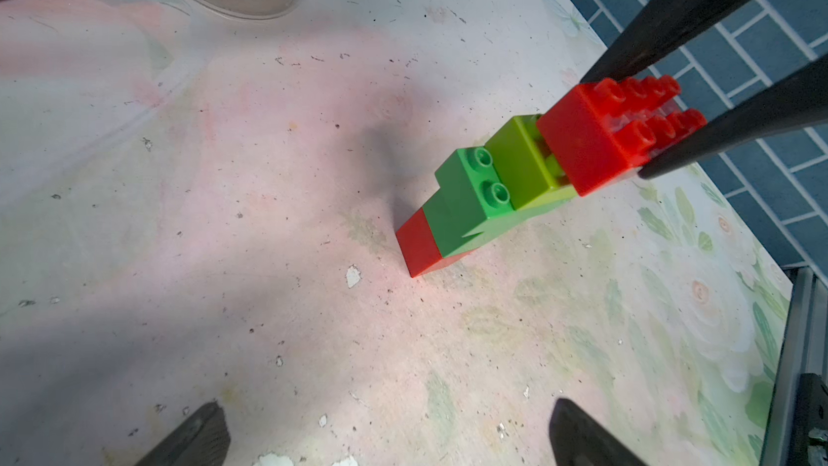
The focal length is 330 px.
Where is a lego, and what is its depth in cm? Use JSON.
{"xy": [606, 128], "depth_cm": 9.9}
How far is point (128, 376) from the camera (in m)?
0.146
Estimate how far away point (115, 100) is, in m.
0.188
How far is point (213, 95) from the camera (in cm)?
21.2
